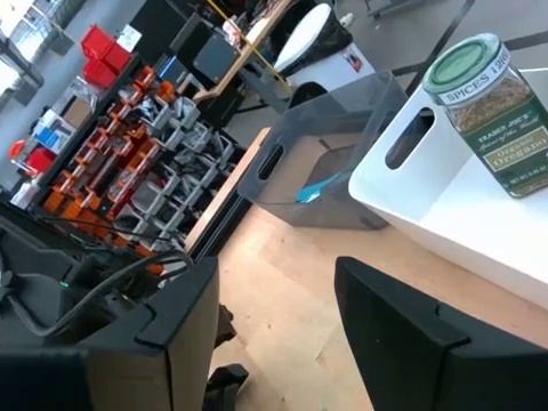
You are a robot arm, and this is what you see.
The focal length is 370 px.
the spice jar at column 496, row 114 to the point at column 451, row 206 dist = 10 centimeters
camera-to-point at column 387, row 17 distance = 292 centimeters
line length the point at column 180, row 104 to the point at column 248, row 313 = 187 centimeters
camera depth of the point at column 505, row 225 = 27 centimeters
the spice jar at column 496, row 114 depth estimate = 23 centimeters
